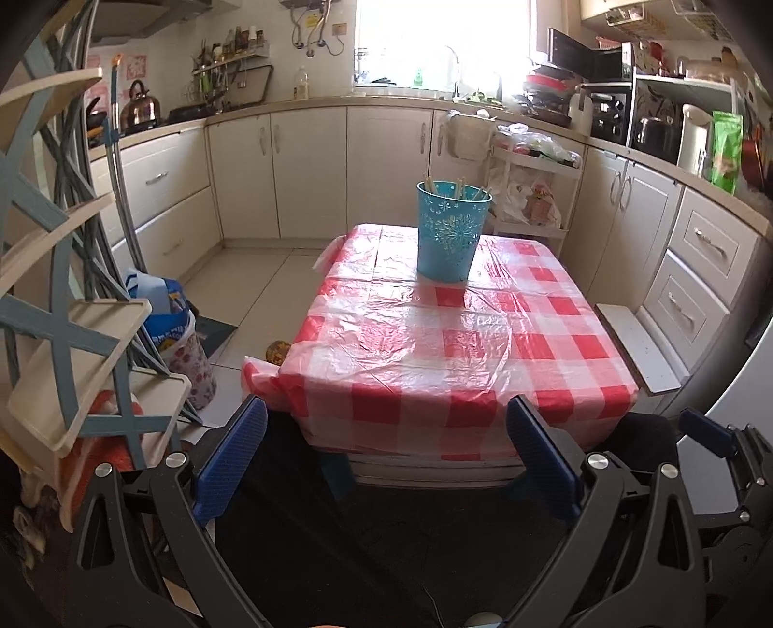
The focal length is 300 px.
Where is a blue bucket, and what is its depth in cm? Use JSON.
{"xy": [449, 225], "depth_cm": 45.6}
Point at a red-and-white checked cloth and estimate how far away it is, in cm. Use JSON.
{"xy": [398, 363], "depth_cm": 36.3}
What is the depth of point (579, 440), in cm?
33.9
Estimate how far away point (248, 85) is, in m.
1.282
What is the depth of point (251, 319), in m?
1.087
